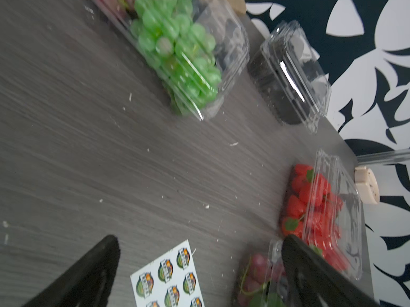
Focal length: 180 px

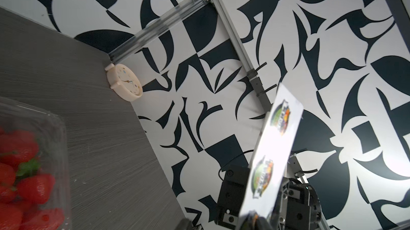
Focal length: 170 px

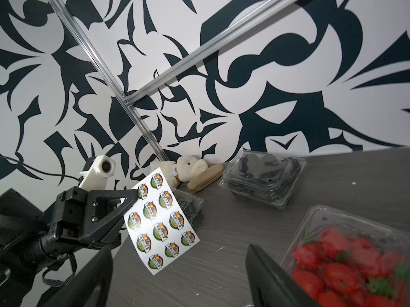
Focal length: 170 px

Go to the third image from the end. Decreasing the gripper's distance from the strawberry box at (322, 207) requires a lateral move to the right.
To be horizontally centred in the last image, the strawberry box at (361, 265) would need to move left.
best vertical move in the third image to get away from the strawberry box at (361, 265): up
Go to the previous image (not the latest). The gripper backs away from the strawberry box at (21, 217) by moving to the right.
